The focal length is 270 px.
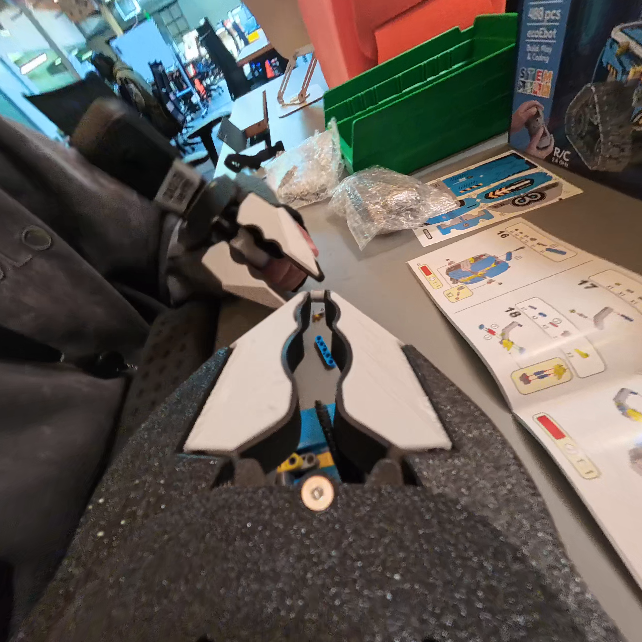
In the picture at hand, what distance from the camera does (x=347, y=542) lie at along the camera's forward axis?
4.5cm

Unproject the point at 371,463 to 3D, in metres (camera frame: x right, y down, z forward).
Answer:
(0.013, 0.037, 0.071)

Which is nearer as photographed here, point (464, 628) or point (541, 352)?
point (464, 628)

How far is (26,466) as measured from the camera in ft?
0.652

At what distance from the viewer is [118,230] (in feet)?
1.110

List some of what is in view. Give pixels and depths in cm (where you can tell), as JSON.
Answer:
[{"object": "kit box", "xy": [572, 87], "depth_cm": 26.5}, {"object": "sticker sheet", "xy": [504, 195], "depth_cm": 32.3}, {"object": "green bin", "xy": [416, 104], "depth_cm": 34.7}, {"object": "open instruction booklet", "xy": [520, 330], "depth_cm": 20.4}, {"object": "blue beam", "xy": [324, 351]}]

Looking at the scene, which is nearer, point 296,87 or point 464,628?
point 464,628

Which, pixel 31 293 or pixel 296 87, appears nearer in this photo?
pixel 31 293

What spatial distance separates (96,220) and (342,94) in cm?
45.7

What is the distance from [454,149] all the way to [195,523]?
517 millimetres

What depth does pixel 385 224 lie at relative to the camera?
0.312m

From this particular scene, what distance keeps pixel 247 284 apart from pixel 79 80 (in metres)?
1.361

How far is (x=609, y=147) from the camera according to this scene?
0.260 meters

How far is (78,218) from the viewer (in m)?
0.307

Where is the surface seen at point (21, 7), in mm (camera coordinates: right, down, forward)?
(-4263, -4458, 3831)

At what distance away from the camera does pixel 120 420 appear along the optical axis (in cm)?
27.9

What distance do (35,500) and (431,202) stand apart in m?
0.448

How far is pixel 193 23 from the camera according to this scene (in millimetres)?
3880
